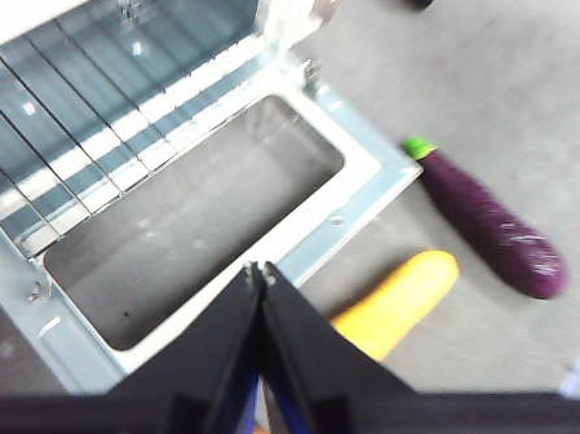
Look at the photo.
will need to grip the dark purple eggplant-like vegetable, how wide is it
Approx. 3.8 cm.

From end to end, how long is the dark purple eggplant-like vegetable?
Approx. 16.5 cm.

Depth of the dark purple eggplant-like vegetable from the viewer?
Approx. 44.7 cm.

